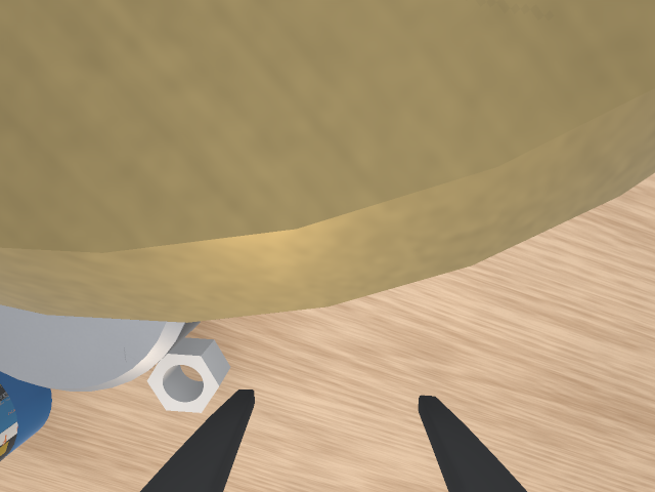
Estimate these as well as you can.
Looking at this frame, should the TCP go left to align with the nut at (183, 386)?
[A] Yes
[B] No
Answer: A
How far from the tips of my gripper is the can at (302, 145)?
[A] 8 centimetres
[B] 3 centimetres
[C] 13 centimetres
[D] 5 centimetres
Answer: C
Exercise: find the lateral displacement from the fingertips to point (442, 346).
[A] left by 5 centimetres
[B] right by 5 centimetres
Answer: B
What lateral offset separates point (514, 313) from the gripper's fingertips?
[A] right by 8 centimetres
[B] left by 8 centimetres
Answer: A
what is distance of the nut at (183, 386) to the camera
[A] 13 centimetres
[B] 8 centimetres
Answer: A
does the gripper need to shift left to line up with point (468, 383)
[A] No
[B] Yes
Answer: A
